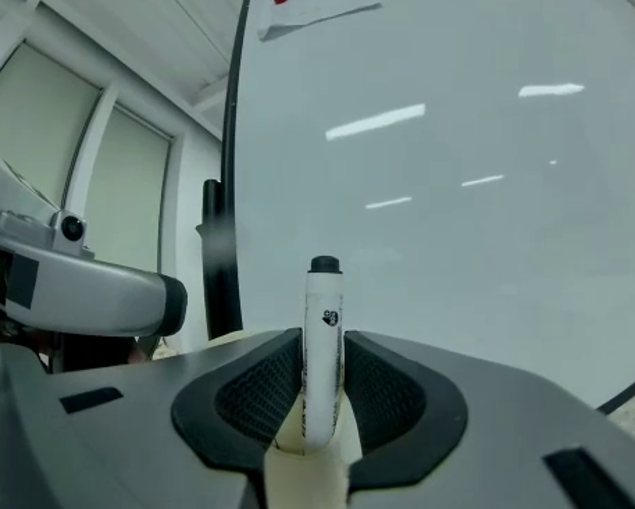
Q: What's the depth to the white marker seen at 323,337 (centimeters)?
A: 10.1
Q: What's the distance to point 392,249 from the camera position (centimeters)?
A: 15.3
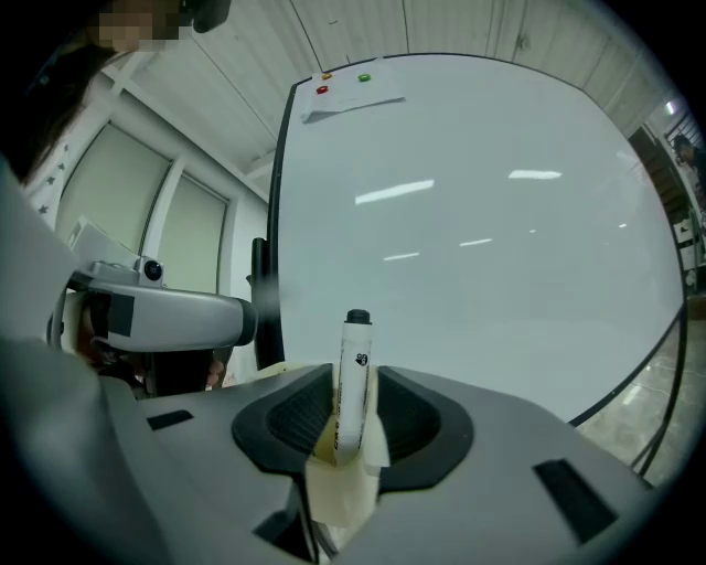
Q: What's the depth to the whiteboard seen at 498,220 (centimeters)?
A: 14.9
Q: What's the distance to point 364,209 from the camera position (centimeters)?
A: 19.5
